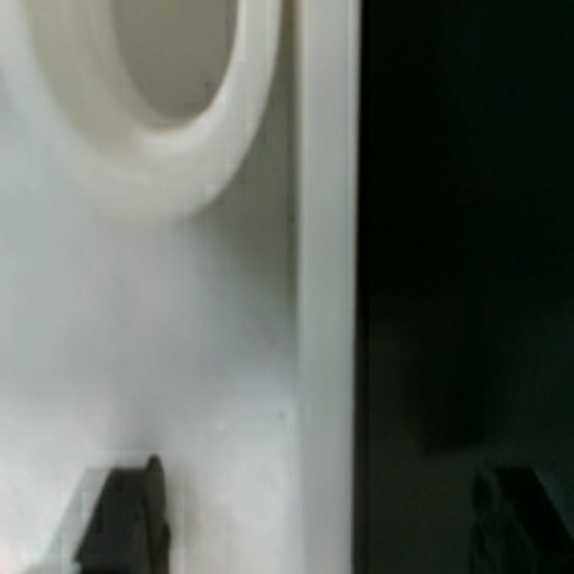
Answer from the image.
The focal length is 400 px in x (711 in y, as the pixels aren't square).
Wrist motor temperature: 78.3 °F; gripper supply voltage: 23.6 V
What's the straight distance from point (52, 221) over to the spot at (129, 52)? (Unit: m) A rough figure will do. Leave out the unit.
0.02
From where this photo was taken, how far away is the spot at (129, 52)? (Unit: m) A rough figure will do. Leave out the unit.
0.07
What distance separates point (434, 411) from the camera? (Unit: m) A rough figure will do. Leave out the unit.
0.09
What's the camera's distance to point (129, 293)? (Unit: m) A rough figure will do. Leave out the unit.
0.08
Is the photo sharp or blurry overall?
Blurry and low in detail
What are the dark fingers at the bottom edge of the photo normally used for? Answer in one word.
Gripping
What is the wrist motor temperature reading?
78.3 °F
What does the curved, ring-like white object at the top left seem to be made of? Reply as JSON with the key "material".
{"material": "plastic"}
